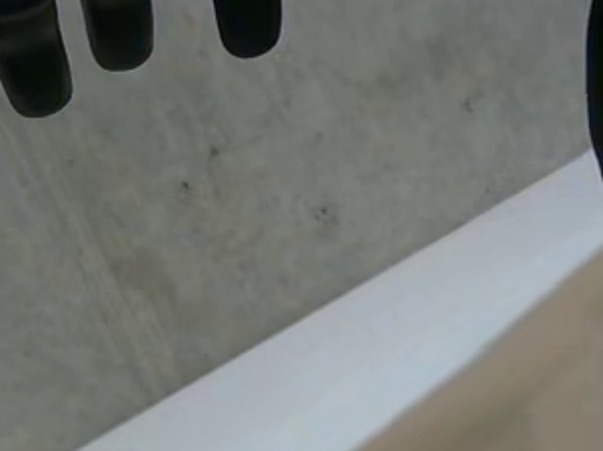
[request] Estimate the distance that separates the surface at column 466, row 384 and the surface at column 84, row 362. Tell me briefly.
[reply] Approximately 0.33 m.
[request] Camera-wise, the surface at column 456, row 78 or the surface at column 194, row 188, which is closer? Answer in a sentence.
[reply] The nearer one is the surface at column 194, row 188.
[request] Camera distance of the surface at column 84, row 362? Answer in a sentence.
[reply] I'd estimate 0.61 m.
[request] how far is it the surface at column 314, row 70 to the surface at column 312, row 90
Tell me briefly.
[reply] Roughly 0.02 m in a straight line.
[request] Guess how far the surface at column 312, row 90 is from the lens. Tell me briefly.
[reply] Somewhere near 0.73 m.
